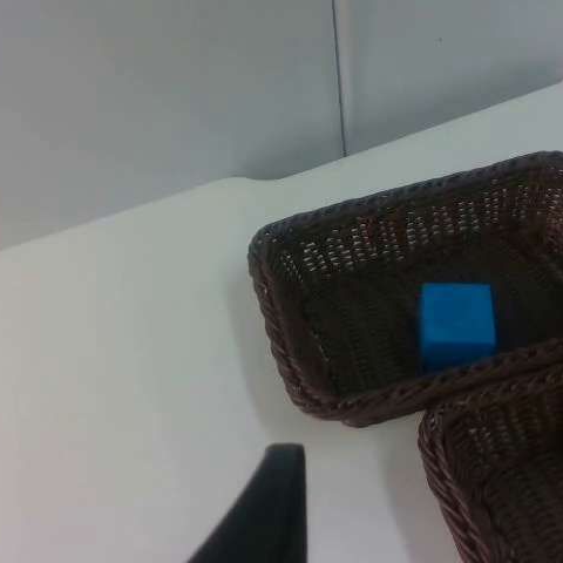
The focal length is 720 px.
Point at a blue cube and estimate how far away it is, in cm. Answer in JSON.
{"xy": [458, 329], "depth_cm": 50.5}
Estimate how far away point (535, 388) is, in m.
0.474
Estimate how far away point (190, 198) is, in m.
0.715
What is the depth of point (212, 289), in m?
0.635
